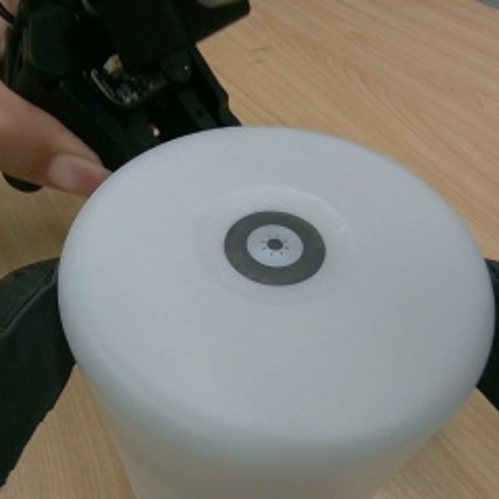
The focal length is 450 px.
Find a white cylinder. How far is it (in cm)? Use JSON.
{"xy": [275, 292], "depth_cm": 6.9}
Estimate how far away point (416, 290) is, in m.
0.071
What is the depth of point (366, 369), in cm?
6.2
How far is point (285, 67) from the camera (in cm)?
39.0
